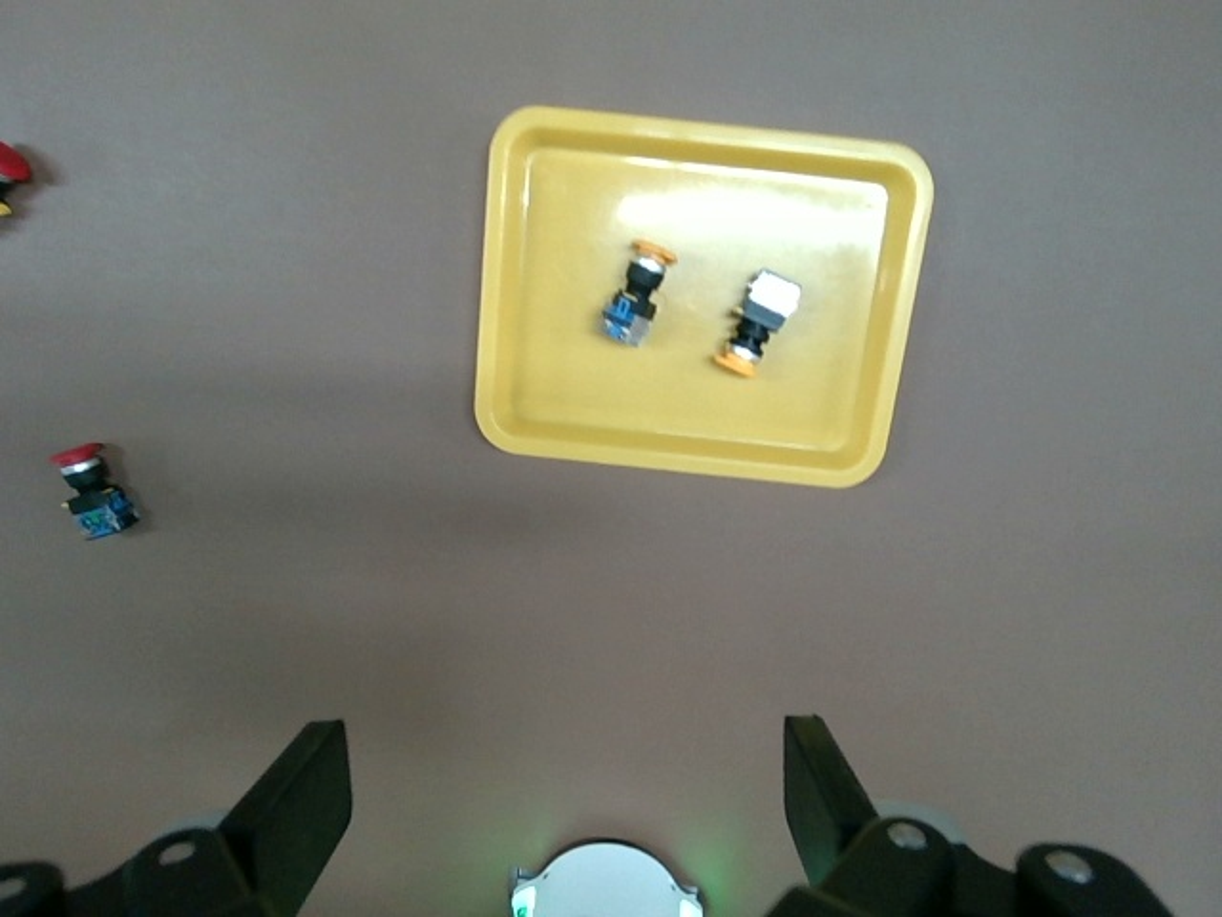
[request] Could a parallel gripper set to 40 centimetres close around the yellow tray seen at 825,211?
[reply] yes
